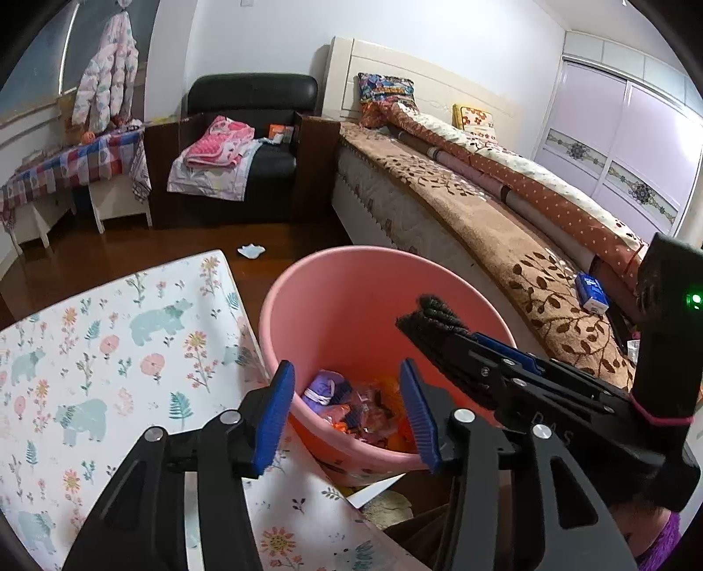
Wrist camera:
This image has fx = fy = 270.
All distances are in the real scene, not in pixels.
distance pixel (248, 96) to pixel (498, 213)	147.9 cm
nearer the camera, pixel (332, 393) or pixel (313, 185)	pixel (332, 393)
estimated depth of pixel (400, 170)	71.9 cm
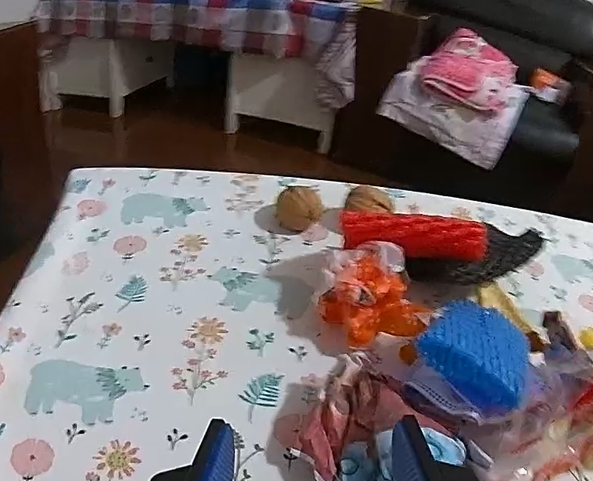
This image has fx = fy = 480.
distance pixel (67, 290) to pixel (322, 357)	16.4 cm
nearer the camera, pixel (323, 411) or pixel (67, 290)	pixel (323, 411)
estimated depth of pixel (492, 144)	128.4 cm
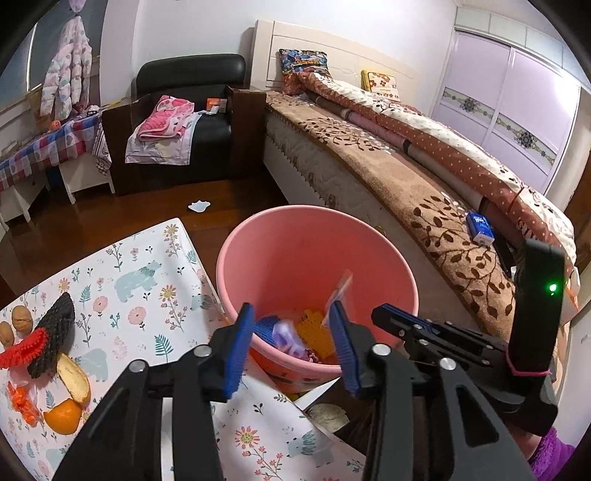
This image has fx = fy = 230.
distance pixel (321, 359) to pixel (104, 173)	141.3 cm
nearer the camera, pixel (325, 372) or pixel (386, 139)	pixel (325, 372)
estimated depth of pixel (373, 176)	51.8 cm
